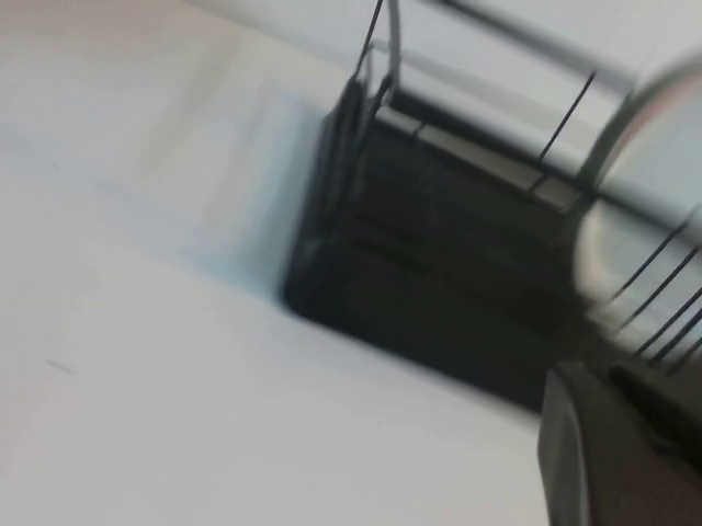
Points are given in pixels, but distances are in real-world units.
The straight-line distance between the spot at column 384, row 300 and the spot at column 228, row 437 is 5.4 inches.
The spot at column 214, row 196 appears at a camera distance of 17.7 inches.
From the viewpoint of this photo, the spot at column 346, row 442 is 13.0 inches away.
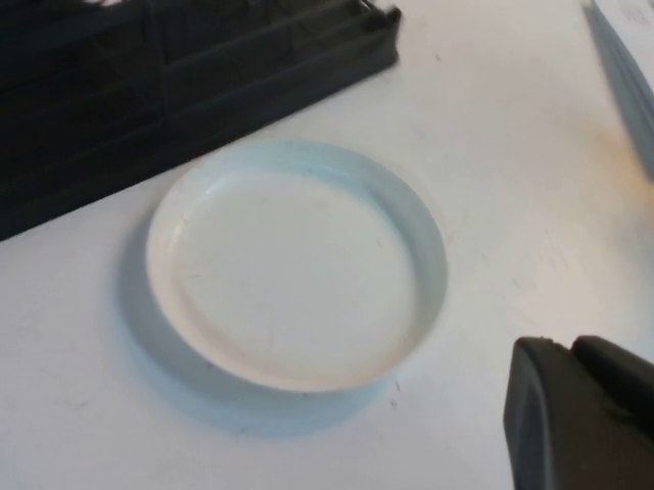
The straight-line distance between the spot at column 289, row 37 and the spot at column 560, row 427 is 17.8 inches.
The spot at column 79, row 403 appears at a camera distance of 13.4 inches.
From the viewpoint of this photo, the spot at column 592, row 149 is 19.6 inches away.
